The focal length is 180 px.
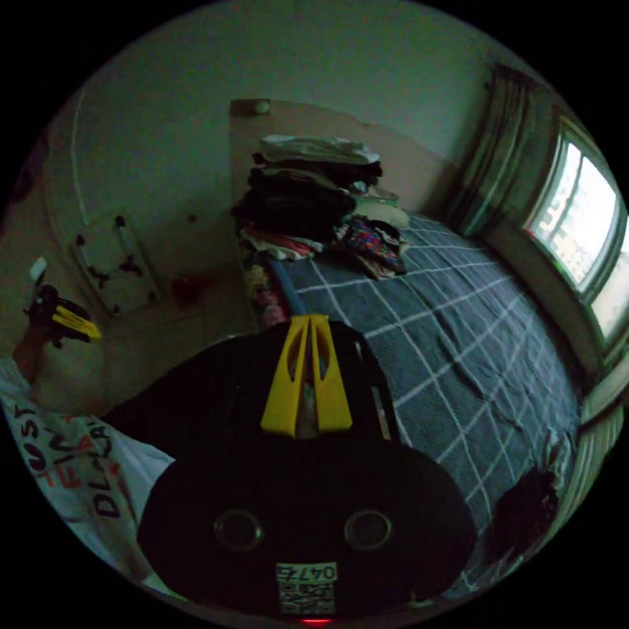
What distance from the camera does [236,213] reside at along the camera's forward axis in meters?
0.874

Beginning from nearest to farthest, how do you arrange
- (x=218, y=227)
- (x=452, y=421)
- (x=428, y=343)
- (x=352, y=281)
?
(x=452, y=421), (x=428, y=343), (x=352, y=281), (x=218, y=227)

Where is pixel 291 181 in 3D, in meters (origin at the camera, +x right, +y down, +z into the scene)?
(-0.088, -0.494, 0.568)

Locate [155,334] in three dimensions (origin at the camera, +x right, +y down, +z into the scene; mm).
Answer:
(-1202, 136, 1078)

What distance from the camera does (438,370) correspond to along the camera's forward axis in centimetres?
52.7

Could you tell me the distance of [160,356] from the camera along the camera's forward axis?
1000 millimetres

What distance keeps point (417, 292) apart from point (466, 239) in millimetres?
1616

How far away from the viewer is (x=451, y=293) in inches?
31.58

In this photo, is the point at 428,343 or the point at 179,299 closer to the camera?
the point at 428,343

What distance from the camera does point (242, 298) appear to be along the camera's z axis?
135.1 cm

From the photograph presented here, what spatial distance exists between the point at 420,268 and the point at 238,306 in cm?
123.8

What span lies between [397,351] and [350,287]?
0.285 m

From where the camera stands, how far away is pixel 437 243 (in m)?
1.189

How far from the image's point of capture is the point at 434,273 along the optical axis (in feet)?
2.900

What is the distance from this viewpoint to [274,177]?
0.566m

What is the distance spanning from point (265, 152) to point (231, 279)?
1141mm

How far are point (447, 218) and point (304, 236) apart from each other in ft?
6.480

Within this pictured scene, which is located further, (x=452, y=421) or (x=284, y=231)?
(x=284, y=231)

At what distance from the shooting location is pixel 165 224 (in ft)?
3.019

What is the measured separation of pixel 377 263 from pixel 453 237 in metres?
1.402

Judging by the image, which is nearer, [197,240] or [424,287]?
[424,287]

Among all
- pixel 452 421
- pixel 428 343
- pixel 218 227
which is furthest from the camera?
pixel 218 227

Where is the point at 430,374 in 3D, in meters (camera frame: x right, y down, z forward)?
(0.373, 0.188, 0.514)
